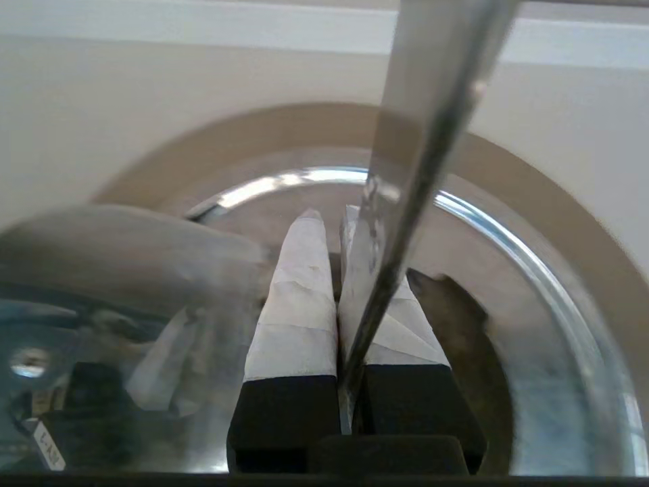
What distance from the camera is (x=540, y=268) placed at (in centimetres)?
22.2

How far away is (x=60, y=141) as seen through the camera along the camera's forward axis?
0.228 m

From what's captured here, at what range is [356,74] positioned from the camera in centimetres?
25.3

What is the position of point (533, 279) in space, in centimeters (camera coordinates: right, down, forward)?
(10.1, 1.8, 22.1)

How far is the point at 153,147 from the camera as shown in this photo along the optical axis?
23.0 centimetres

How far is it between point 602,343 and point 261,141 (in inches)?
7.59

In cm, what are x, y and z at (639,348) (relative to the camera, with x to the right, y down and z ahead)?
(14.7, 4.9, 21.4)

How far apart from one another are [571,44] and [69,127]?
28.0cm

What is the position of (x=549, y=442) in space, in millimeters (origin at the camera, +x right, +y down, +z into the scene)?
(97, 87, 195)

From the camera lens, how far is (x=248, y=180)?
0.733ft

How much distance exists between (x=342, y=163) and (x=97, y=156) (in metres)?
0.131

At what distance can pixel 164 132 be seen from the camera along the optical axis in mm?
234

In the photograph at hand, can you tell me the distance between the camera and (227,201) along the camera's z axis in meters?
0.218

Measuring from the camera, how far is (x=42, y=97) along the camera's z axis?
0.236 metres

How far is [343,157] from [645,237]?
0.522 ft

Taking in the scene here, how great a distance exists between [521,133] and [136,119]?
0.691ft

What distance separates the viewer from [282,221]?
21.9 cm

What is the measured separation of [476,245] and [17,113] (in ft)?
0.841
